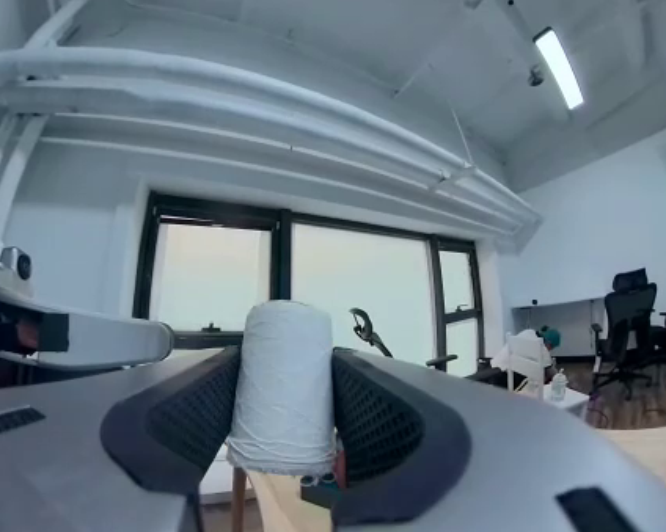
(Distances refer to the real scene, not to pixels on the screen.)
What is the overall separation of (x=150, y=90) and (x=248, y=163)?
2.203ft

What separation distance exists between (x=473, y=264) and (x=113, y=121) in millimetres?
3795

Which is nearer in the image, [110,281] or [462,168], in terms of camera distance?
[110,281]

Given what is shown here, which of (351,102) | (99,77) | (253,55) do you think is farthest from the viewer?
(351,102)

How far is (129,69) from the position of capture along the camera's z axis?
1.591 feet

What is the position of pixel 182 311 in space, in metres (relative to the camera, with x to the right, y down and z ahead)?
(-0.880, 0.302, 1.233)

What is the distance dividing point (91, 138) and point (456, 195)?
2.73 m

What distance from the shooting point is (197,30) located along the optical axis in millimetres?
987

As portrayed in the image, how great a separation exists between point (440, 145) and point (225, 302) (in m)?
2.60

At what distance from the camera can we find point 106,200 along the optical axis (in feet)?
2.58

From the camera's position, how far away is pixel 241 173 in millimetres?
1207

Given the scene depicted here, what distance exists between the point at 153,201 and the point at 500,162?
4.74 m

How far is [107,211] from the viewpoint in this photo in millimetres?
792

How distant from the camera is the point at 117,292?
0.80 metres

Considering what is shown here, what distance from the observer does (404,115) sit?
2045 mm

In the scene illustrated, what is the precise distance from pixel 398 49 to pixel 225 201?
2.08 m

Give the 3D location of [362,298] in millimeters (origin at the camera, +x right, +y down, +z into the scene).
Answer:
(242, 275, 1989)

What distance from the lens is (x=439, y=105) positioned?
2.43 m

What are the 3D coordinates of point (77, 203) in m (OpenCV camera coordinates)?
(-1.222, -0.258, 0.703)

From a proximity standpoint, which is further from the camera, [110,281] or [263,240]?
[263,240]

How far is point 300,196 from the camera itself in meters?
1.41

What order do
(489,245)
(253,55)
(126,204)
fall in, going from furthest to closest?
(489,245) > (253,55) > (126,204)

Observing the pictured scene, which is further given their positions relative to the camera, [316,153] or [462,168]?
[462,168]
